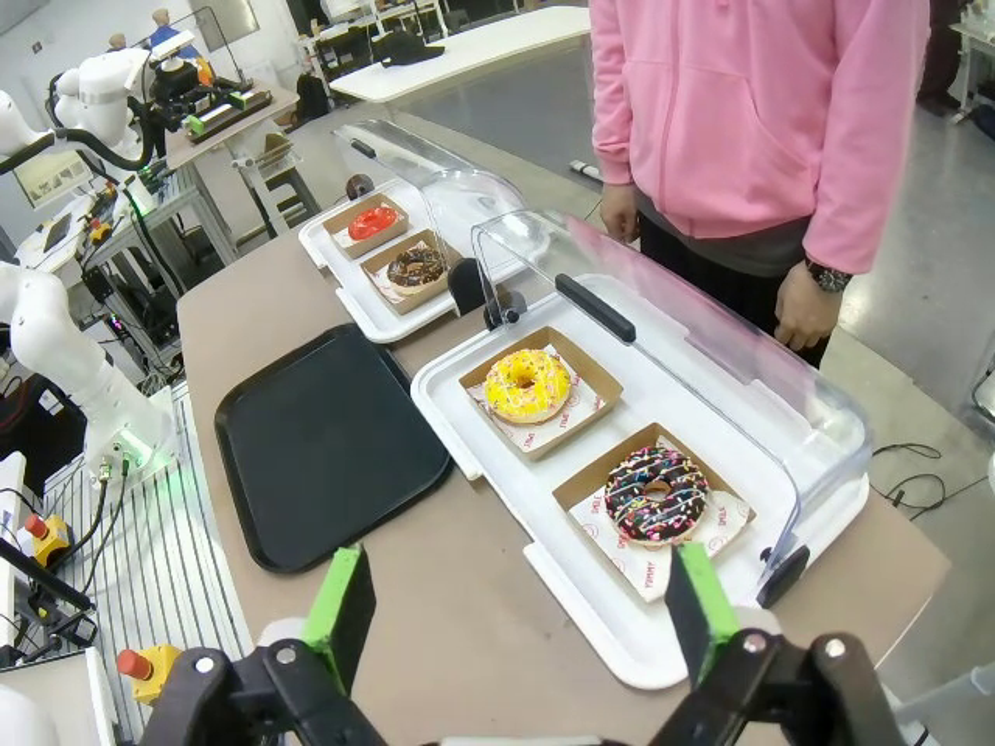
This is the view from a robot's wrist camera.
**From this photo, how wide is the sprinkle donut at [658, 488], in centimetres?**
9.1 centimetres

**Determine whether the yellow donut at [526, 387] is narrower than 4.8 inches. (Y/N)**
Y

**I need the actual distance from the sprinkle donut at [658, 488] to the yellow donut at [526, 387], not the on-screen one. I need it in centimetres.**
19.9 centimetres

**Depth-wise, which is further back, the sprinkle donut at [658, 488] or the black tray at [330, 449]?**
the black tray

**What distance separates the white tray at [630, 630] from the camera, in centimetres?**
43.2 centimetres

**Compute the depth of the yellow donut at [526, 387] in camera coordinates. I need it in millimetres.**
616 millimetres

